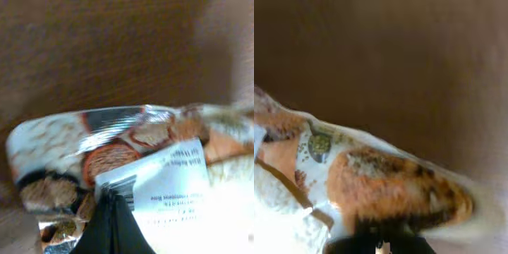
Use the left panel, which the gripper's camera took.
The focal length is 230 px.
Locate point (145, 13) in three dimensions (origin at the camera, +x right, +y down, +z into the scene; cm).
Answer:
(0.7, -4.5, 9.0)

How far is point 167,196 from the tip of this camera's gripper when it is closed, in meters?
0.024

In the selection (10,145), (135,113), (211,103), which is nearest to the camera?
(10,145)

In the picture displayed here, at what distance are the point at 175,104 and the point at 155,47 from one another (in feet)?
0.103

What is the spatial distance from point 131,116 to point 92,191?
0.109ft

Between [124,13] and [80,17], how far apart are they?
0.018 meters

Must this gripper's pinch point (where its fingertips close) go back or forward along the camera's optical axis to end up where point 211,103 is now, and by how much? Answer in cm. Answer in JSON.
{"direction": "forward", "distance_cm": 4.2}

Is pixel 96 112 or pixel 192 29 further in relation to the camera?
pixel 192 29

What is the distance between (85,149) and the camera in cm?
8.4

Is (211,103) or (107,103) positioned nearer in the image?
(107,103)

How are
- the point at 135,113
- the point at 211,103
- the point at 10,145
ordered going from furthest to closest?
1. the point at 211,103
2. the point at 135,113
3. the point at 10,145

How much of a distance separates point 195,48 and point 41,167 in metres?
0.091

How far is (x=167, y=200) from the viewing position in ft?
0.314

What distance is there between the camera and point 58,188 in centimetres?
8.2

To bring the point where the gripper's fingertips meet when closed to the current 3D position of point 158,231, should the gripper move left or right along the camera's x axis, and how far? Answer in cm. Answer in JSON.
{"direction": "right", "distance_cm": 2.0}

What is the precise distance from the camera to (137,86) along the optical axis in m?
0.097

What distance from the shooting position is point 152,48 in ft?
0.318

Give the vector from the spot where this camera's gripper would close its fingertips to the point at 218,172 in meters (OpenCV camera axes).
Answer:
(0.046, -0.014, 0.007)

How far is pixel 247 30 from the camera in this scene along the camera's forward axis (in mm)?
142

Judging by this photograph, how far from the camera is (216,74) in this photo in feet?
0.435

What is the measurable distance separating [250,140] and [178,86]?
4.2 cm

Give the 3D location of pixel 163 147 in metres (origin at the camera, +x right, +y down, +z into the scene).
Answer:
(0.015, 0.009, 0.097)

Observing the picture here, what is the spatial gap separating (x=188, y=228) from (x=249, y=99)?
110mm

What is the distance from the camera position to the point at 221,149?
10.4 cm

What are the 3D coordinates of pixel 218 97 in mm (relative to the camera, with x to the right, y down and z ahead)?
(55, -18, 140)

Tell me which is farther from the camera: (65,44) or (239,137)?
(239,137)

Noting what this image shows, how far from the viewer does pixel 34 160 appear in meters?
0.075
